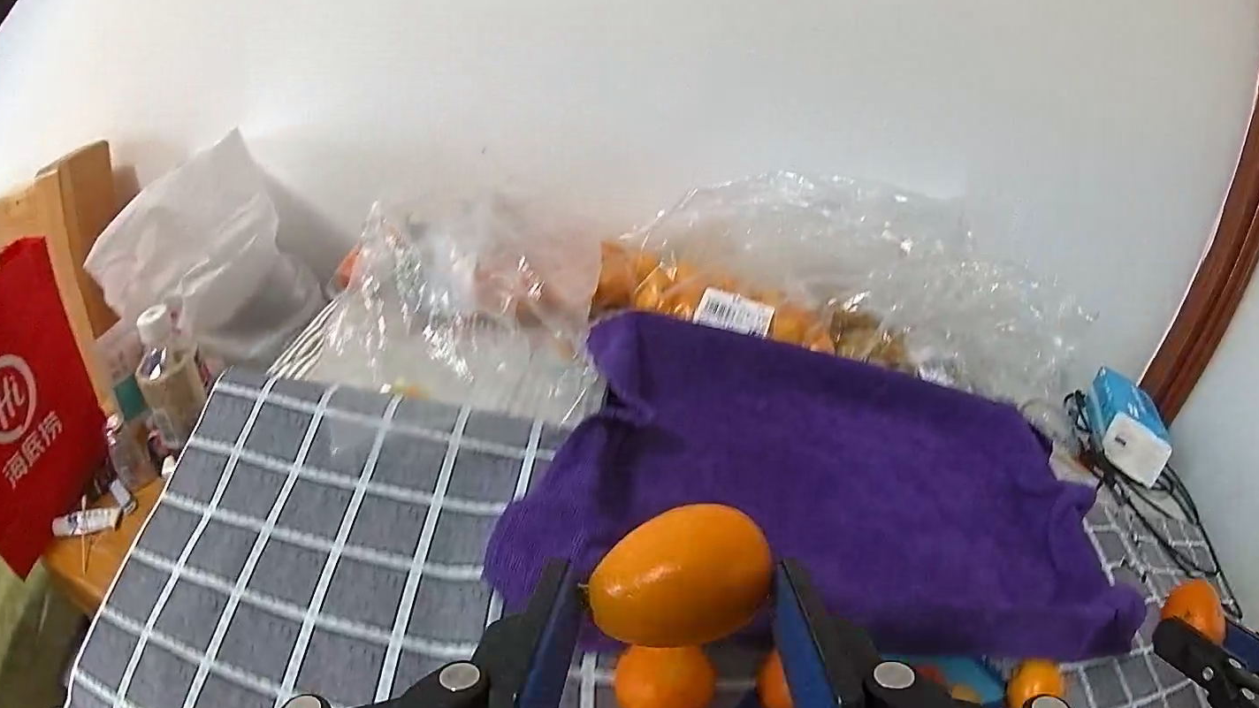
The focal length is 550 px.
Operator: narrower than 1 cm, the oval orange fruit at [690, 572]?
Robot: No
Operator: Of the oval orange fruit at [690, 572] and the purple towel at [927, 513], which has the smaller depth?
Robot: That would be the oval orange fruit.
